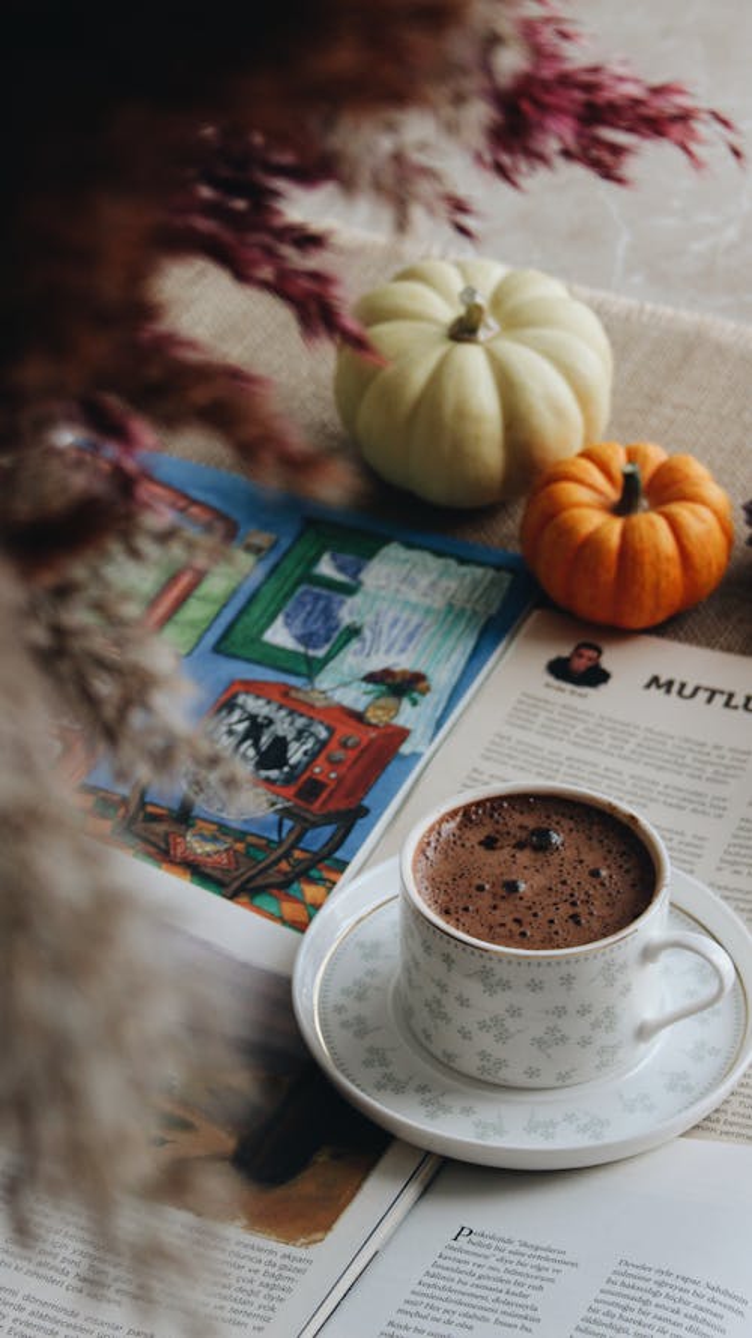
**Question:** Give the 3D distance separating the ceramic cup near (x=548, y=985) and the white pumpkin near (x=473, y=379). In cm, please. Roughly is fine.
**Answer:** 27 centimetres.

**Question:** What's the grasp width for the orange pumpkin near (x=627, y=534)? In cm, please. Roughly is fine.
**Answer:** 7 centimetres.

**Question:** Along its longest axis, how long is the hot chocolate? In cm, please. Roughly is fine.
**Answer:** 6 centimetres.

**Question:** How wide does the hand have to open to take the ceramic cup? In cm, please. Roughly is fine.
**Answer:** 8 centimetres.

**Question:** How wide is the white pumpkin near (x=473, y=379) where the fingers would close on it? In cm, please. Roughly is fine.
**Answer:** 9 centimetres.

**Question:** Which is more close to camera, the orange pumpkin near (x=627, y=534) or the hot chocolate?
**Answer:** The hot chocolate.

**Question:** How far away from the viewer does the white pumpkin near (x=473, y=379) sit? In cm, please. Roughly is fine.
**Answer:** 80 centimetres.

